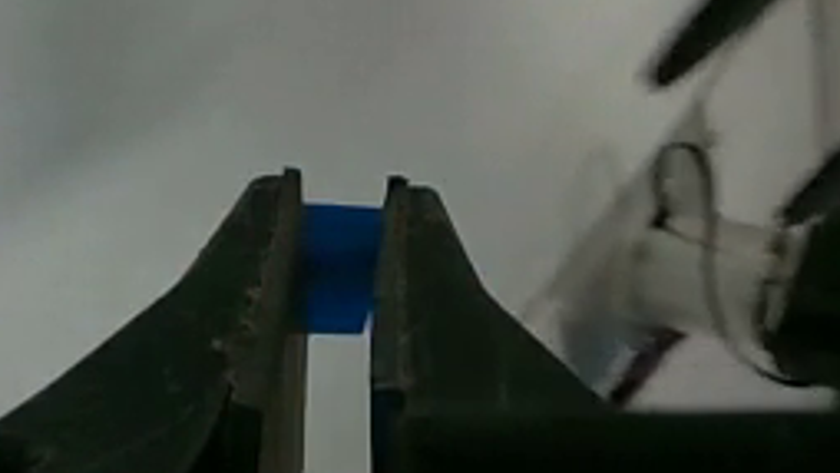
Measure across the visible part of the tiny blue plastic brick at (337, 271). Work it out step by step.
True size ≈ 1.4 cm
Endpoints: (333, 333), (343, 207)
Size in the image = √((343 - 333)² + (333 - 207)²) = 126 px
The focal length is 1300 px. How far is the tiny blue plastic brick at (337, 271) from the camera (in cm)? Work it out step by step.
Distance from the camera = focal length · true size / size in the image = 1300 · 1.4 / 126 = 14.4 cm
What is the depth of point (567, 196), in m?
0.657
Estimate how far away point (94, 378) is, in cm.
8.8
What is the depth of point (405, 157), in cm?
52.8
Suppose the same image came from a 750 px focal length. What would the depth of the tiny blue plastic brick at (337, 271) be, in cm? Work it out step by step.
Distance from the camera = focal length · true size / size in the image = 750 · 1.4 / 126 = 8.3 cm
